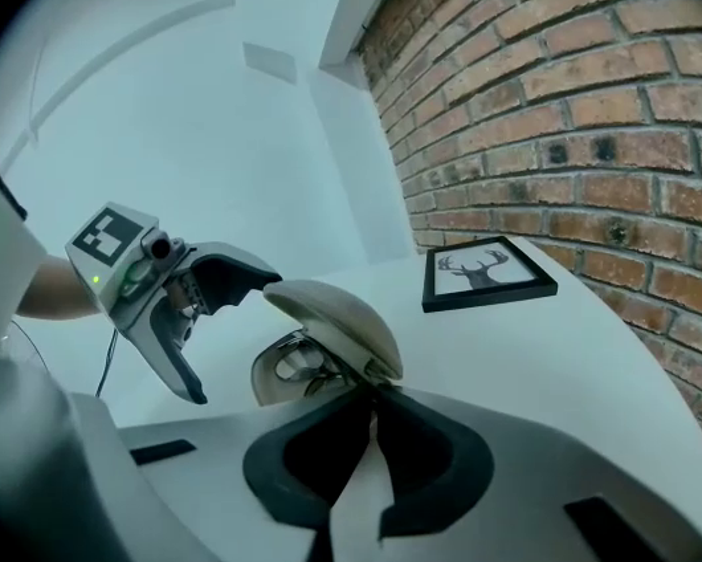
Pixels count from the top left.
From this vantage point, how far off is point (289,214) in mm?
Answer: 707mm.
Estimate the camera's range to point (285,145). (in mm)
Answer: Depth: 640mm.
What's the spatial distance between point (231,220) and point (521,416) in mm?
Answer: Close to 871mm.
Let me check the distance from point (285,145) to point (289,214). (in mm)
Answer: Just about 257mm.
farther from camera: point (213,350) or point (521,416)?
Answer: Point (213,350) is further.
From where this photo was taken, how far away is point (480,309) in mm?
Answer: That's 186mm.
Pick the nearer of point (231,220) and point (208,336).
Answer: Point (208,336) is in front.
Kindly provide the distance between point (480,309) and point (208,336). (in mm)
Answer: Somewhere around 541mm.
